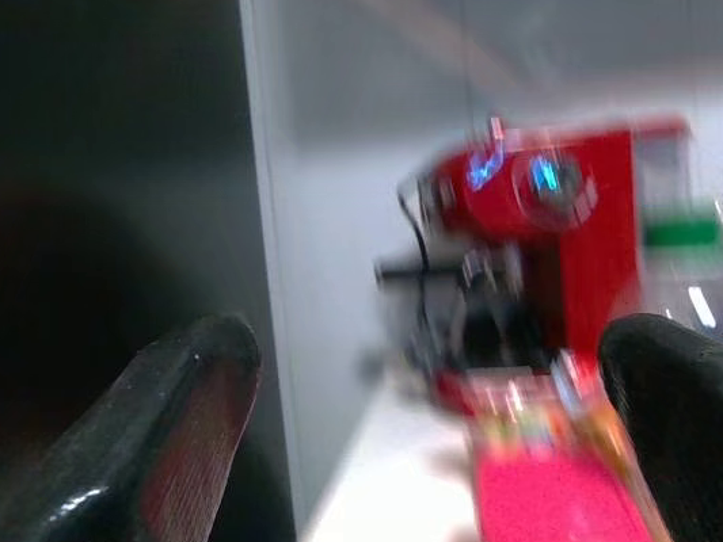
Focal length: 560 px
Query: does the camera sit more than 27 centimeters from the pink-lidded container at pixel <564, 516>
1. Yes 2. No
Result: 2
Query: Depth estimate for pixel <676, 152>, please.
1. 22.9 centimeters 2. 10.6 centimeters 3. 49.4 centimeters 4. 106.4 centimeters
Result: 3
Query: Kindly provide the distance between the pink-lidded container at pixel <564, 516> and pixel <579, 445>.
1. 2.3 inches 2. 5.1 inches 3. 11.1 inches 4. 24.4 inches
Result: 1
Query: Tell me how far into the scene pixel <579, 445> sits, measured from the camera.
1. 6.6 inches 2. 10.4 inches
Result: 2
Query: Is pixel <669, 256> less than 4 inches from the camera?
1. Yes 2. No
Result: 2
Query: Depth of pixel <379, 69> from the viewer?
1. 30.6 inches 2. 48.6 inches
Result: 1
